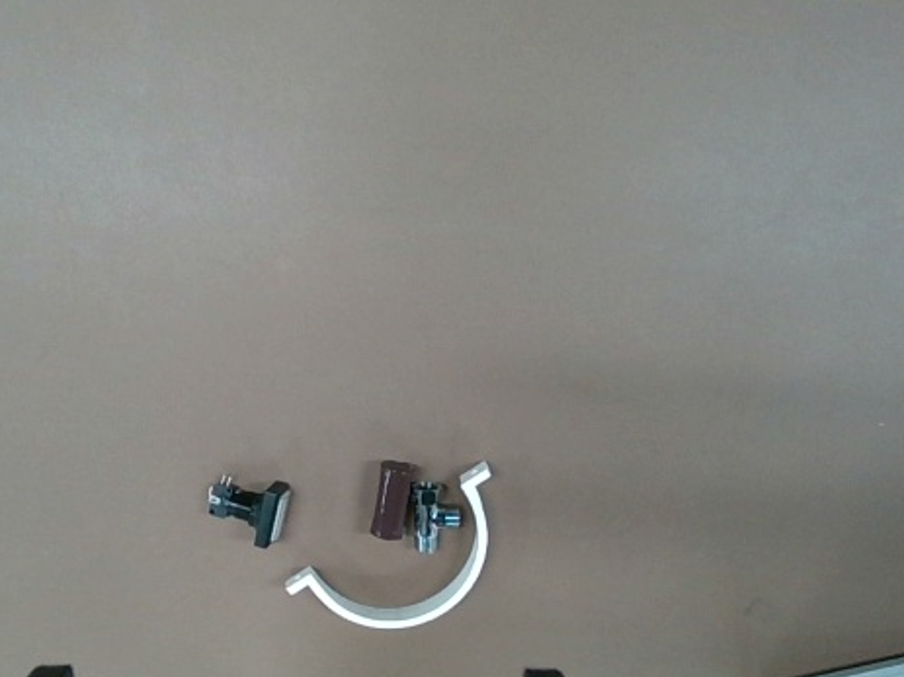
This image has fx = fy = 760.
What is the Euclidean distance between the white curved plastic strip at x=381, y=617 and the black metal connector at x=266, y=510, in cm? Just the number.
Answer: 13.9
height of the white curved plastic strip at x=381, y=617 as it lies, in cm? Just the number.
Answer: 2.5
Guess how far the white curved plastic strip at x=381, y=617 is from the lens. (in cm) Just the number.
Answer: 65.3
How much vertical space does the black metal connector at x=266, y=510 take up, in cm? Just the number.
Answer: 2.8
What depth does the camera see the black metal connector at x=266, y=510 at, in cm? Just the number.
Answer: 62.1
